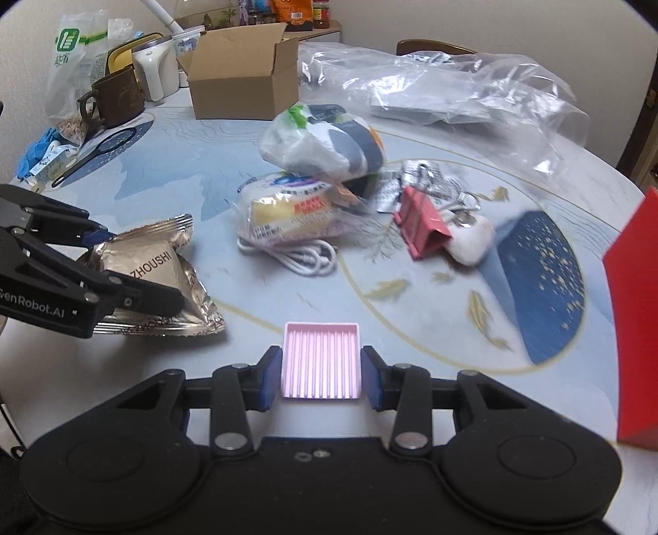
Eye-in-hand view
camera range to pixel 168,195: 280 millimeters
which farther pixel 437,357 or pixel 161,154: pixel 161,154
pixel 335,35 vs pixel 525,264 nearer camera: pixel 525,264
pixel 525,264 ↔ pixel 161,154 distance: 427 millimeters
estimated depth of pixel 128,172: 317 millimeters
